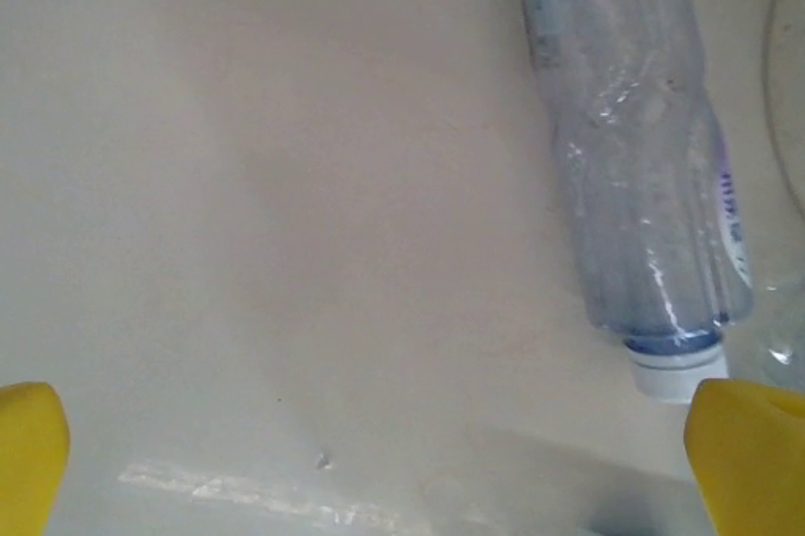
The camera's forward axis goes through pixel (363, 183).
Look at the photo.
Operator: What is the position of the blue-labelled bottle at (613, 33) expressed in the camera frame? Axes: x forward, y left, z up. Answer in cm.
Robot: [20.3, -8.2, 4.9]
